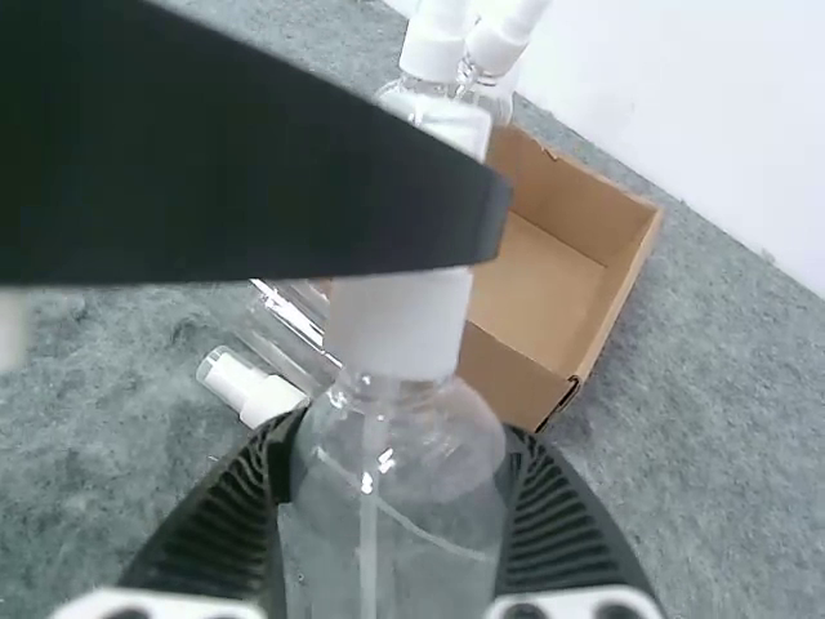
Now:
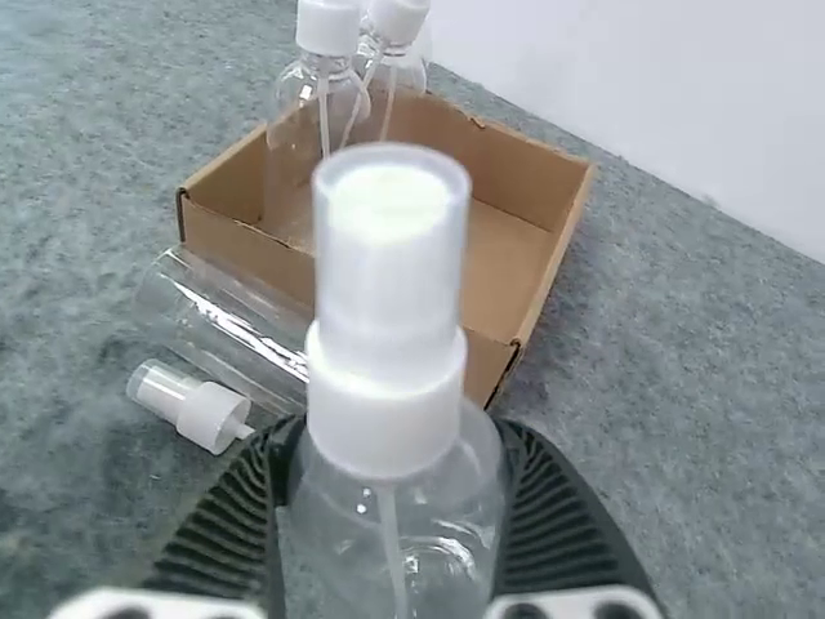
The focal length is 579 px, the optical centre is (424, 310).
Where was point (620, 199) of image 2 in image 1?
[679, 244]
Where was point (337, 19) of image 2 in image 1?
[445, 49]
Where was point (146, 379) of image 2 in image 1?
[216, 365]
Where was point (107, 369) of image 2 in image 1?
[178, 349]
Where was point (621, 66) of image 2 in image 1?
[697, 113]
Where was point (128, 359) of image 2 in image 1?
[197, 341]
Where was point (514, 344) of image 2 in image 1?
[573, 380]
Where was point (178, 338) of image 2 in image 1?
[246, 327]
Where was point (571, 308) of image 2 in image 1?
[621, 348]
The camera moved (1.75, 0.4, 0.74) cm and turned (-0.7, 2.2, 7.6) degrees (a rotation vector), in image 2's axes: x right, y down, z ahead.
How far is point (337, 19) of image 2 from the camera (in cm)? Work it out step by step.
In image 1: (445, 49)
Lens distortion: small
Corrected for the turn = (445, 49) rotated by (0.7, -2.2, -7.6) degrees = (388, 41)
Parallax in x = 388 - 337 = 51 px
Pixels from centre = 388 - 424 = -36 px
Depth = (focal length * move right - pixels from centre * move ahead) / parallax = (579 * 1.75 - (-36) * 0.74) / 51 = (1013.25 - (-26.64)) / 51 = 1039.89 / 51 = 20.4 cm
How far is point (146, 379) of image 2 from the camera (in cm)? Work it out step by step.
In image 1: (216, 365)
Lens distortion: small
Corrected for the turn = (216, 365) rotated by (0.7, -2.2, -7.6) degrees = (200, 387)
Parallax in x = 200 - 146 = 54 px
Pixels from centre = 200 - 424 = -224 px
Depth = (focal length * move right - pixels from centre * move ahead) / parallax = (579 * 1.75 - (-224) * 0.74) / 54 = (1013.25 - (-165.76)) / 54 = 1179.01 / 54 = 21.8 cm
